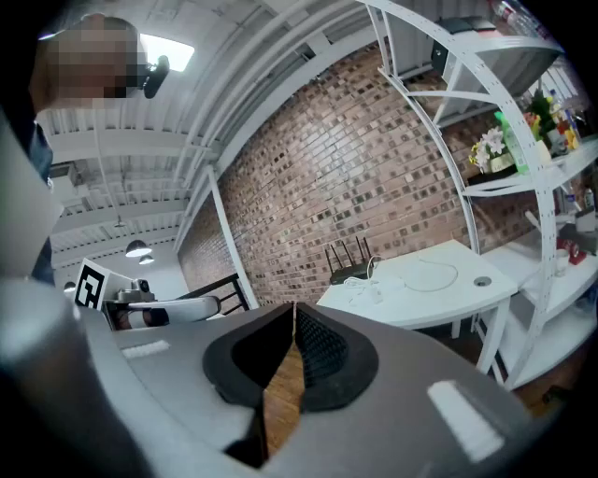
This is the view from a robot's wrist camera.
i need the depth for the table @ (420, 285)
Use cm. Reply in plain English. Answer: The table @ (420, 285) sits 43.3 centimeters from the camera.
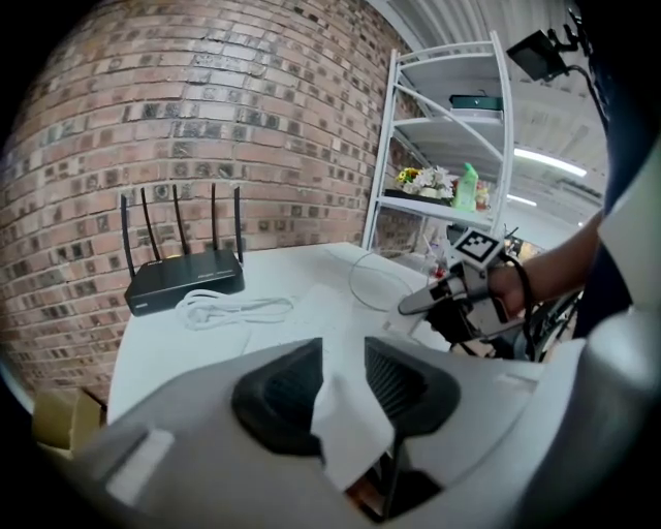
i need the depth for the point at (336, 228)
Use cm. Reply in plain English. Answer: The point at (336, 228) sits 73.9 centimeters from the camera.
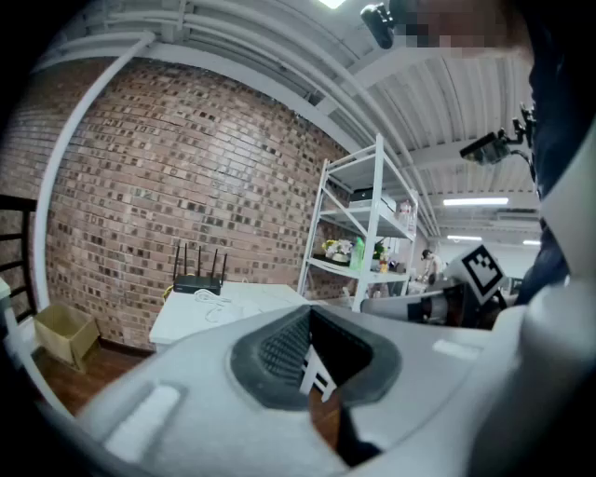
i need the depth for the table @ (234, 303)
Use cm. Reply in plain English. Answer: The table @ (234, 303) sits 60.5 centimeters from the camera.
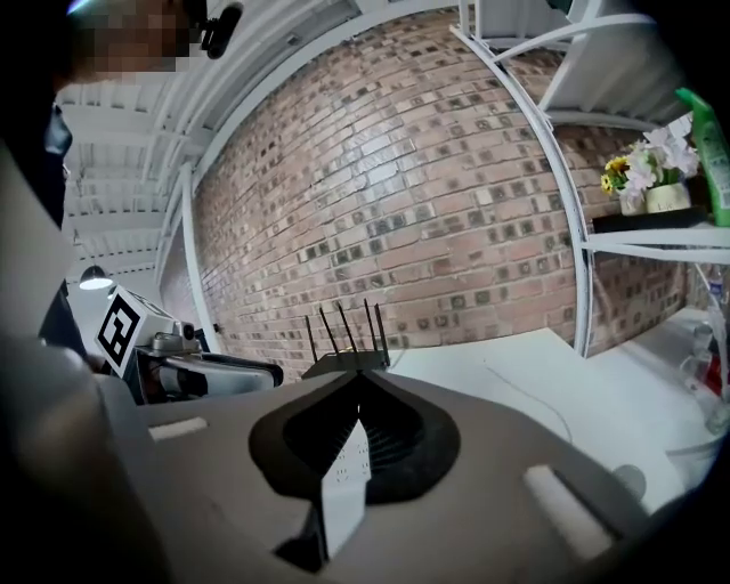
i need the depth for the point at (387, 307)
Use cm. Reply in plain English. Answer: The point at (387, 307) sits 61.2 centimeters from the camera.
